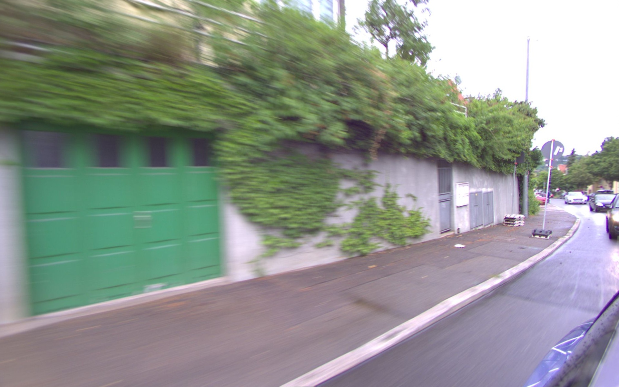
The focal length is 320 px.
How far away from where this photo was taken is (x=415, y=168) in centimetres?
822

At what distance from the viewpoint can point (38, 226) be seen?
3611 mm

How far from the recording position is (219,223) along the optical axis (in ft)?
16.2

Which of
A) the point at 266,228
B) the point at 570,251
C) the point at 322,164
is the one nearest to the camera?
the point at 266,228

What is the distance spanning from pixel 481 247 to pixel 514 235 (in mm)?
3057

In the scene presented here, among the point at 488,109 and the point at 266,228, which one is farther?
the point at 488,109

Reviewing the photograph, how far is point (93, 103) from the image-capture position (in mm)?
3623

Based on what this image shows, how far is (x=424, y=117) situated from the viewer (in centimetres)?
719

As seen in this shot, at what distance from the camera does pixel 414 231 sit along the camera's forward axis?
7.93m

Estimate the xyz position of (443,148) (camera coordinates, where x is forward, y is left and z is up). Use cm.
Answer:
(859, -369, 107)

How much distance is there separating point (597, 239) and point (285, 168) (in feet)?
33.7

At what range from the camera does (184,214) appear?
460 cm

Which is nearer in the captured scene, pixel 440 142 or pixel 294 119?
pixel 294 119

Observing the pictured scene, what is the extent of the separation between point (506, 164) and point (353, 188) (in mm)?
8997

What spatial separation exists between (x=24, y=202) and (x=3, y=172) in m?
0.40

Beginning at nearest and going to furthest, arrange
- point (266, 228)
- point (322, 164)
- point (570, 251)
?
point (266, 228)
point (322, 164)
point (570, 251)

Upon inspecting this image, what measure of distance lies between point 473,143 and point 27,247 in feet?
36.1

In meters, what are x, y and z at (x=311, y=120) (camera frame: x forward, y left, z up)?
(4.80, -0.09, 1.00)

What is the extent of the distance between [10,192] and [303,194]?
3736 mm

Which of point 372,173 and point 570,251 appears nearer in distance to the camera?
point 372,173

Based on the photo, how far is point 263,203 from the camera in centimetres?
498

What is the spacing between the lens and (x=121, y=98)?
3.79 m

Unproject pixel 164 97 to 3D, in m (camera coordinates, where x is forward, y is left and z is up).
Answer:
(4.08, 1.79, 1.13)
